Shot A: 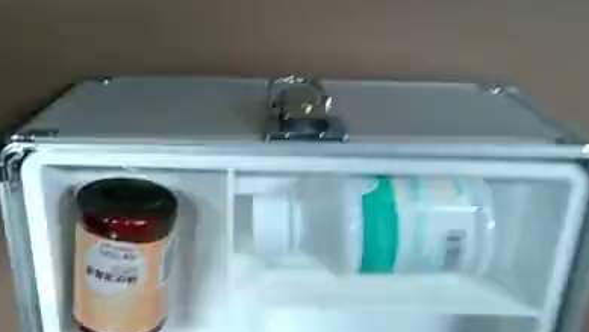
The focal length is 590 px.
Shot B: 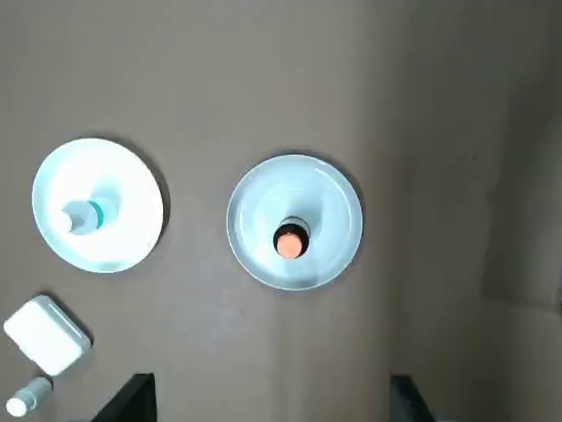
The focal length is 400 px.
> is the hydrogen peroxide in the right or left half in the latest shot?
left
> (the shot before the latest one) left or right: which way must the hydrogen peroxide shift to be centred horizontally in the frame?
left
